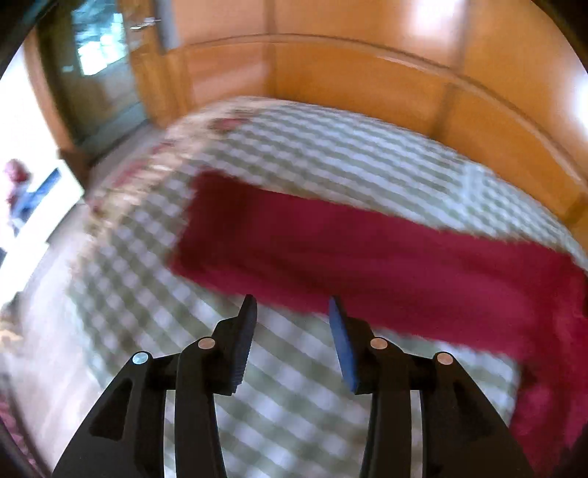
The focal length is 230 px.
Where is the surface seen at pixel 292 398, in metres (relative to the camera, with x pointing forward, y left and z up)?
(0.130, 0.001, -0.103)

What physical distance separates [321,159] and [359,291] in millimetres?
172

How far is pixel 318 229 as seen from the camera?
205 mm

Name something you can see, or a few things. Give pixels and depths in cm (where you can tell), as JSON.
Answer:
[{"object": "floral bed cover", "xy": [221, 125], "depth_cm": 31.2}, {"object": "door", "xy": [103, 66]}, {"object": "green-and-white checked bed sheet", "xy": [301, 154], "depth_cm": 26.9}]

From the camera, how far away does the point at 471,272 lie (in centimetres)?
17.6

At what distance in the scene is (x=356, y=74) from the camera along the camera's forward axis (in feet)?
1.057

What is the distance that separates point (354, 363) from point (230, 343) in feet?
0.151

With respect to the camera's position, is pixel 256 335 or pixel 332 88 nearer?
pixel 256 335

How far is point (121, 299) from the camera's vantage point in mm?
164

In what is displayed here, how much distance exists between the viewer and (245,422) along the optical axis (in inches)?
4.70

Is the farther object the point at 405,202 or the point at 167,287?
the point at 405,202

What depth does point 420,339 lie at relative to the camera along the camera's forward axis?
150mm

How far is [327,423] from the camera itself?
0.120m

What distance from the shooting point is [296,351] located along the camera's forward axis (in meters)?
0.149

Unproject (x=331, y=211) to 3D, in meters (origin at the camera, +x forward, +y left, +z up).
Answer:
(0.217, -0.036, 0.035)

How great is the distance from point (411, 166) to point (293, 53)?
336mm

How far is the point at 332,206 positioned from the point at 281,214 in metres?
0.051

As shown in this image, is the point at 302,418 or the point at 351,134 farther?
the point at 351,134
